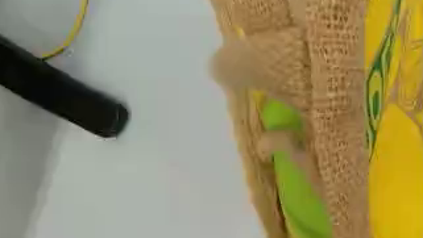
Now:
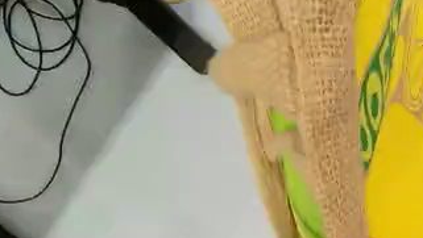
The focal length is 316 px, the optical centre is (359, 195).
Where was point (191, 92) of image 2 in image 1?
[103, 163]
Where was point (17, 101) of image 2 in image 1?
out of view
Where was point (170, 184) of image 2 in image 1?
out of view
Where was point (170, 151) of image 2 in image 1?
out of view
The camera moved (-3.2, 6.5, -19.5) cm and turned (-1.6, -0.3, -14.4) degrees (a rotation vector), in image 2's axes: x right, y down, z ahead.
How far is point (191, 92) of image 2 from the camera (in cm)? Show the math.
Match in image 1: (103, 163)
Lens distortion: small
With the camera's turn undone = (103, 163) rotated by (1.6, 0.3, 14.4) degrees = (121, 92)
Disparity in x = 121 - 191 = -70 px
Pixels from centre = 121 - 359 = -238 px
Depth = (focal length * move right - pixels from centre * move ahead) / disparity = (316 * (-3.2) - (-238) * (-19.5)) / (-70) = (-1011.2 - 4641) / (-70) = -5652.2 / (-70) = 80.7 cm
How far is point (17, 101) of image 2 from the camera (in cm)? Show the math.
Match in image 1: out of view, so can't triangulate
Depth by eye ~ 85.2 cm
